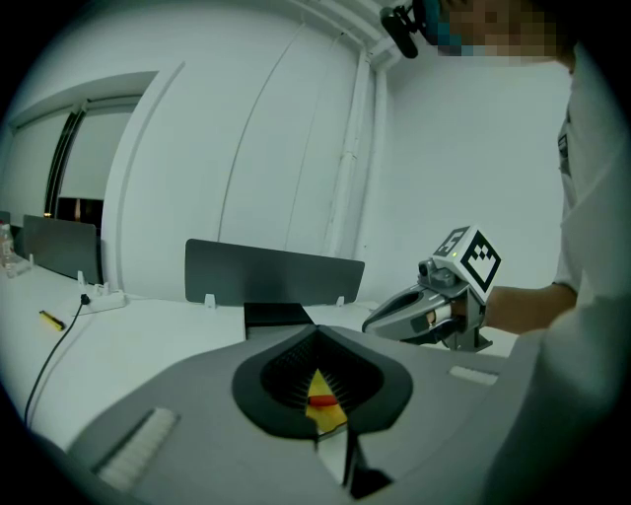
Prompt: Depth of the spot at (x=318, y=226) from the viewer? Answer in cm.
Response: 77.6 centimeters

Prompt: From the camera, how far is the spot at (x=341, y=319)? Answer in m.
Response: 0.637 meters

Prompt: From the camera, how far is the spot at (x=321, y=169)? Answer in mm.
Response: 728 millimeters

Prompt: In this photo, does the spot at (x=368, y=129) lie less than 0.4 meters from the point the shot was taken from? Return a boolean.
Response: false

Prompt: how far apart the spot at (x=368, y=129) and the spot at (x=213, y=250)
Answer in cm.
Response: 116.3 centimeters

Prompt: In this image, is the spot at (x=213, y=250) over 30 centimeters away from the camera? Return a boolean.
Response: true

